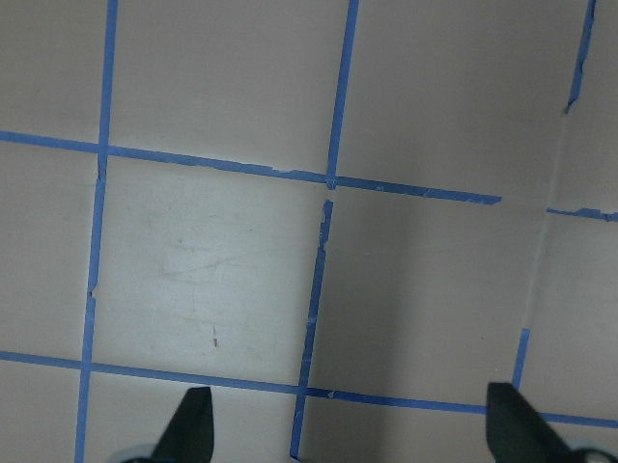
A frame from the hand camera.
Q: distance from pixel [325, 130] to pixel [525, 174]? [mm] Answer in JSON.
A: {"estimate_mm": 220}
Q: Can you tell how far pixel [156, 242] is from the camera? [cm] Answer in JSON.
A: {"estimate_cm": 48.1}
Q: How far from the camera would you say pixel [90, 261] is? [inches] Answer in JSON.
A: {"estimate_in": 19.0}
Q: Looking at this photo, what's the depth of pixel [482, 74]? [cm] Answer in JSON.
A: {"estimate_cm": 46.7}
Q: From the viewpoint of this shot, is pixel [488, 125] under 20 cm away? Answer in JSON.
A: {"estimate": false}
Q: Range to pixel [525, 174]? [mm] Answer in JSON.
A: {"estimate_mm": 481}
